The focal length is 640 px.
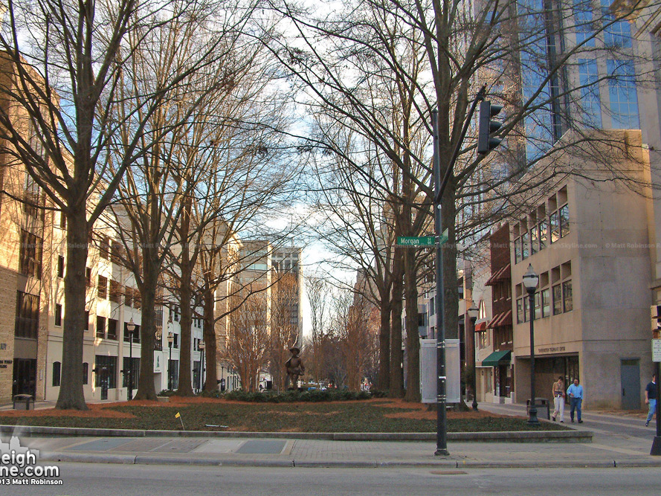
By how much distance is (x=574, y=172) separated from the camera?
63.3 feet

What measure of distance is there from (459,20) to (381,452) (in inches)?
486

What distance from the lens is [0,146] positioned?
19.1 metres

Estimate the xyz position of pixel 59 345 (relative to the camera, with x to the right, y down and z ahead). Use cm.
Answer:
(-1833, 660, 4286)

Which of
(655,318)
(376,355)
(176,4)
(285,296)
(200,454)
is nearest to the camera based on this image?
(200,454)

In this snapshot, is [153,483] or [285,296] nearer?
[153,483]

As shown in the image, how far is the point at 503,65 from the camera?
2082 centimetres

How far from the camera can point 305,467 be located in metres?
12.1

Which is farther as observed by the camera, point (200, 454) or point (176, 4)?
point (176, 4)

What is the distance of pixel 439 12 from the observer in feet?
60.8

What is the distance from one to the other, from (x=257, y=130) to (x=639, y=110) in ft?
69.9

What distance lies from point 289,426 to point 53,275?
97.0 feet

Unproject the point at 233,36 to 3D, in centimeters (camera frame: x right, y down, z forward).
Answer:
(-291, -638, 1918)

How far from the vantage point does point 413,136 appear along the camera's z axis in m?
26.3

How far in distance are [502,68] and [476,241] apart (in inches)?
500

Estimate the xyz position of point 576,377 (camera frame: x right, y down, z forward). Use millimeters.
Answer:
(13564, 7137, 35634)

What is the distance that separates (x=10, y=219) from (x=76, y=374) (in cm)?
1819

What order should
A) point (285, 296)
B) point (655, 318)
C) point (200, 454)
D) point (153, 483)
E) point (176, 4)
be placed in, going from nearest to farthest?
point (153, 483), point (200, 454), point (655, 318), point (176, 4), point (285, 296)

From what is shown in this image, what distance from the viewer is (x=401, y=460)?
12.4 meters

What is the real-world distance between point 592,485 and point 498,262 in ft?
139

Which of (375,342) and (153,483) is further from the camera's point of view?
(375,342)

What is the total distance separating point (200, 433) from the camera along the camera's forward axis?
15581 mm

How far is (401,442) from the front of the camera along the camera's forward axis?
1522cm
